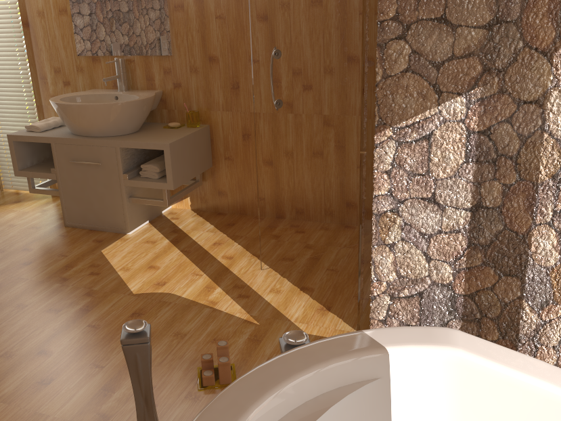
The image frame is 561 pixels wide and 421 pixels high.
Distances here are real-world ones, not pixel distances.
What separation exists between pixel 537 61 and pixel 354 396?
1248 millimetres

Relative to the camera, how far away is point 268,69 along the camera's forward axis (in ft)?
8.81

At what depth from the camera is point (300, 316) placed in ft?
8.51

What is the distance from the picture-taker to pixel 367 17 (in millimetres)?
1958

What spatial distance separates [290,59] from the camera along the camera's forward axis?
2.73 metres

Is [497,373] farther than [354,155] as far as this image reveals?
No

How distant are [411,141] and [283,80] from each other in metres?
0.89

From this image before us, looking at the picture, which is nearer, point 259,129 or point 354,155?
point 259,129

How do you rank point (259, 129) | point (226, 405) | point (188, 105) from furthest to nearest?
point (188, 105) → point (259, 129) → point (226, 405)

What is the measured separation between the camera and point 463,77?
192 centimetres

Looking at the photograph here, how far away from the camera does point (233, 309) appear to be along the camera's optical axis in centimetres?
266

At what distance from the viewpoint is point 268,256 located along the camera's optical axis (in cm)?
298

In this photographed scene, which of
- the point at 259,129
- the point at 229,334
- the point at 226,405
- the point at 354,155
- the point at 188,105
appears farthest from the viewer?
the point at 188,105

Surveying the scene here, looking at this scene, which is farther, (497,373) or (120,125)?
(120,125)

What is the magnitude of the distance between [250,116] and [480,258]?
6.13 feet

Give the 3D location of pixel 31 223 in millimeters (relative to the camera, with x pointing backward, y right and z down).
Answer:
(-3791, -1592, 80)

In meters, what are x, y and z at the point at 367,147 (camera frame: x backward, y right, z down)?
(-2.10, 0.30, -0.22)

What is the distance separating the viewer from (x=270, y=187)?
9.41 feet

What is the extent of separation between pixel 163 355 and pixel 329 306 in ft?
2.52

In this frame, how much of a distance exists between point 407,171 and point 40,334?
165 cm

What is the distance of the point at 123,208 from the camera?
3.51 m

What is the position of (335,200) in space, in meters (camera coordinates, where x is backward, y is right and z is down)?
(-3.09, 0.28, -0.05)

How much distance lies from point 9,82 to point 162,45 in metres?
1.26
